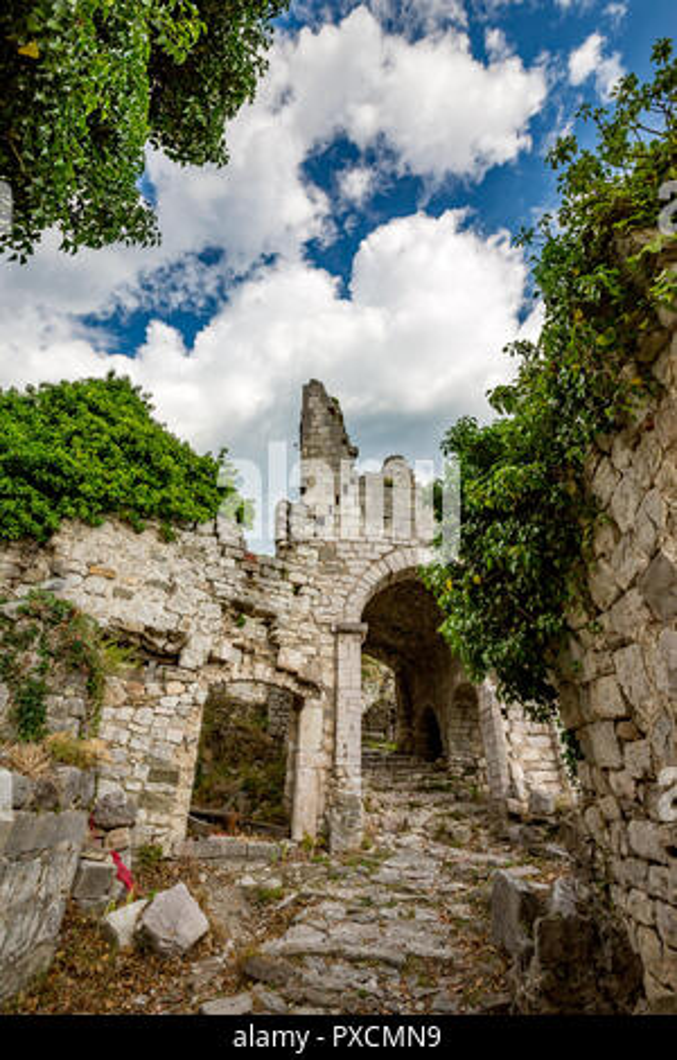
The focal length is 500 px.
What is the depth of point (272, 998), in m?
3.306
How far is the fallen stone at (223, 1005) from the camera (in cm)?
322.7
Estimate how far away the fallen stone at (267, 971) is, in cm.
366.0
